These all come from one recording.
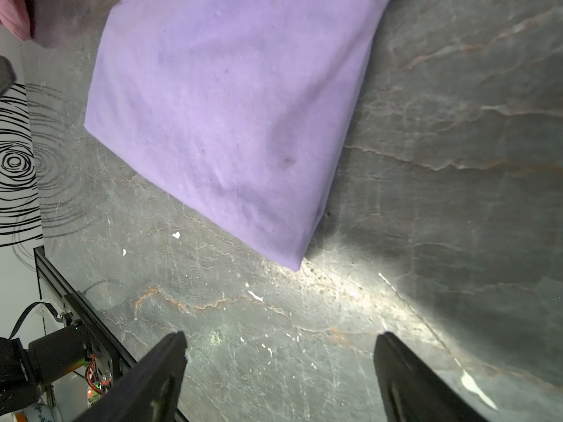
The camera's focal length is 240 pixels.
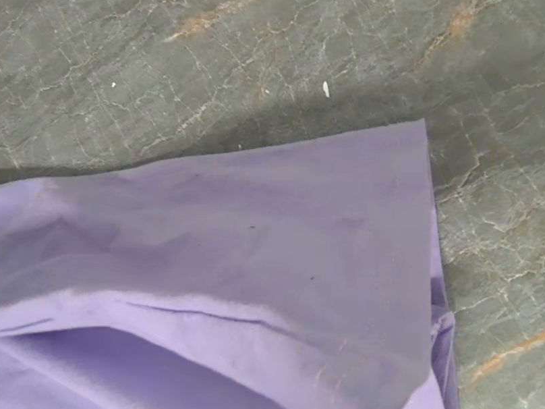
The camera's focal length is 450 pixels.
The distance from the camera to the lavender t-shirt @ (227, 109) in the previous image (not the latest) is 124 mm.
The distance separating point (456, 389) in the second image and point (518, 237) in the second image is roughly 84 mm.
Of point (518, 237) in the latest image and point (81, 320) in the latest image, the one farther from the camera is point (81, 320) in the latest image.
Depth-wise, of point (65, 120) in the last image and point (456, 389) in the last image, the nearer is point (456, 389) in the last image.
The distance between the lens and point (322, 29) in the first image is 95 mm.
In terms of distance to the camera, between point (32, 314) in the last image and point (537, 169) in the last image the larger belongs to point (32, 314) in the last image.
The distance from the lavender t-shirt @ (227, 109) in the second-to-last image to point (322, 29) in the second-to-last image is 56 mm.
